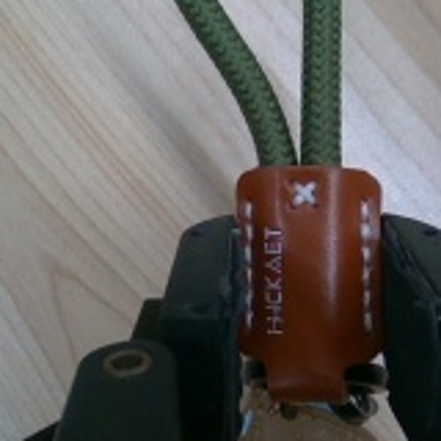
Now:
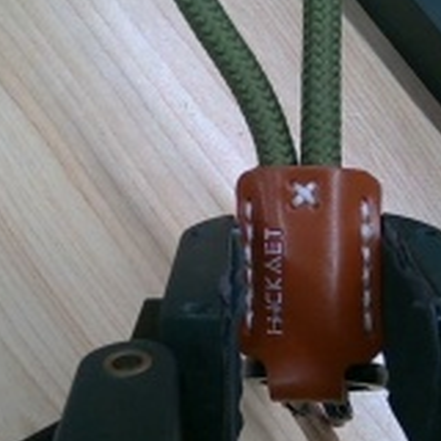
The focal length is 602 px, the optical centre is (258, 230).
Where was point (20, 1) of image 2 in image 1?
out of view
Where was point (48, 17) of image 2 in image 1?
out of view
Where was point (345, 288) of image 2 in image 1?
moved
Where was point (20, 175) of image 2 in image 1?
out of view
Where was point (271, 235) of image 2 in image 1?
moved
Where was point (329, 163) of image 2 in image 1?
on the gripper
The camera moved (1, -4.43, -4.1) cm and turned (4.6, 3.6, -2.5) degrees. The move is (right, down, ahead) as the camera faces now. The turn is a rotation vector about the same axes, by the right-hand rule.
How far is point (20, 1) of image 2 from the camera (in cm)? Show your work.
Match in image 1: out of view, so can't triangulate
Depth by eye ≈ 22.3 cm
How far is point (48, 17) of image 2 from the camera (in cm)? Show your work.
Match in image 1: out of view, so can't triangulate
Depth by eye ≈ 22.3 cm
